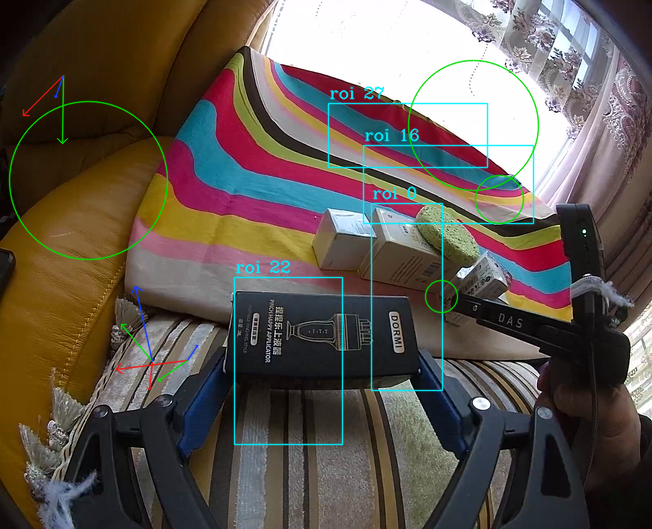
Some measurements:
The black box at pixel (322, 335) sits 10 cm from the camera.
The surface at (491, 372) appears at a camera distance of 19 cm.
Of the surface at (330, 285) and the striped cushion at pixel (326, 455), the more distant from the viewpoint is the surface at (330, 285).
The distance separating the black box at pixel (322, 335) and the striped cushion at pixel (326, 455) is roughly 6 cm.
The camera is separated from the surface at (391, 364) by 10 cm.
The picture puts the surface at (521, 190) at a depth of 57 cm.
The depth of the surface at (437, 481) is 9 cm.
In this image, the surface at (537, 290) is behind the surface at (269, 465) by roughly 32 cm.
